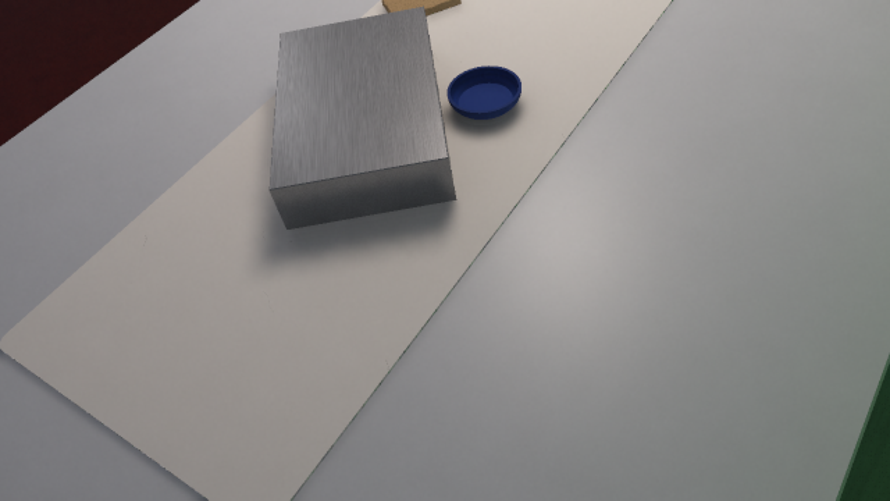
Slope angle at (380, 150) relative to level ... 0 degrees
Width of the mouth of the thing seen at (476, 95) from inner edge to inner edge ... 64 mm
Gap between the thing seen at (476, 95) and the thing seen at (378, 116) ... 7 mm
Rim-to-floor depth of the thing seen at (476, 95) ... 13 mm
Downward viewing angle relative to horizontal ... 49 degrees
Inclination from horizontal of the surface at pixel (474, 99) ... 0 degrees
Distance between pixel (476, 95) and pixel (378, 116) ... 117 mm
